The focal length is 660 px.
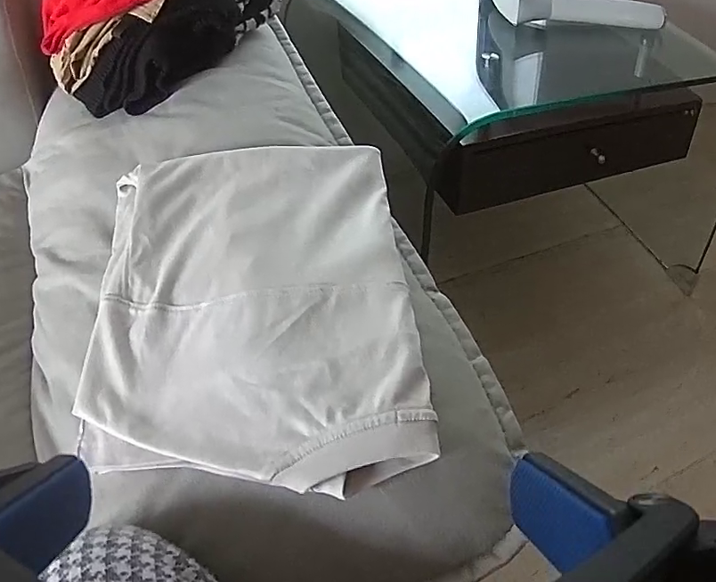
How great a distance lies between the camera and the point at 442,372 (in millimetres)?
417

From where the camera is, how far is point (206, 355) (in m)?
0.413

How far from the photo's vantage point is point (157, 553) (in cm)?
33.4

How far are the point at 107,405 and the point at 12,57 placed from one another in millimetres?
516

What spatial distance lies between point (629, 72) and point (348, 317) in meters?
0.546

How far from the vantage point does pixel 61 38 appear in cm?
63.3

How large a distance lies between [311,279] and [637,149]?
0.584 metres

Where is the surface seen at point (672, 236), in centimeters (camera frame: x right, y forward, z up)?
(55.0, 106.2, 9.6)

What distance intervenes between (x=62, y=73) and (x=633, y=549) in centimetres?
71.6

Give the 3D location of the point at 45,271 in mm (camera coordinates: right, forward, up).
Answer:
(-279, 548, 19)

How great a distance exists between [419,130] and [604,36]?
296 mm

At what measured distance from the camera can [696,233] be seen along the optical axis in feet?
3.287

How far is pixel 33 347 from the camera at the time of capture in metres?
0.512

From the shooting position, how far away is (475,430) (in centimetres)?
39.1

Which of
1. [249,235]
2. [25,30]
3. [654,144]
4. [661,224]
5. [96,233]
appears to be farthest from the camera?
[661,224]

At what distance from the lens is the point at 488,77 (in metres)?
0.725

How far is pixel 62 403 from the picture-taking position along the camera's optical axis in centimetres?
45.2

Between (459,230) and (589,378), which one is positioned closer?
(589,378)

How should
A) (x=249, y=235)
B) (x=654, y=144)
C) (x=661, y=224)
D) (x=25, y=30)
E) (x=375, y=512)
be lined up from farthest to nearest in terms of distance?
(x=661, y=224)
(x=654, y=144)
(x=25, y=30)
(x=249, y=235)
(x=375, y=512)

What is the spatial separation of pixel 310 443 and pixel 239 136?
1.030 ft

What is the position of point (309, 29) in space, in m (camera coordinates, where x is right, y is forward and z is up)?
(-0.070, 0.971, 0.405)

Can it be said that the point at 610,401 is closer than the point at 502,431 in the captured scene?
No

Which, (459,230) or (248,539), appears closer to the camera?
(248,539)
